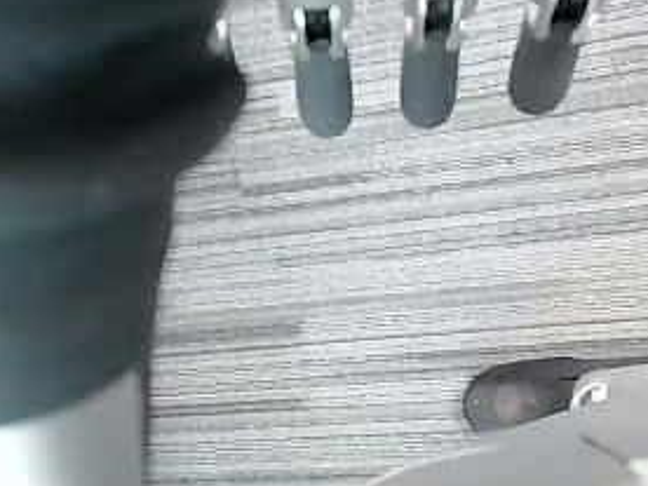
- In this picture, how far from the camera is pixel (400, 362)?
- 622 millimetres
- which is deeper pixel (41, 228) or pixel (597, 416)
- pixel (597, 416)
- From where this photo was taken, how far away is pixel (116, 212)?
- 66 millimetres
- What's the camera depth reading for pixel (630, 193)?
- 604 millimetres
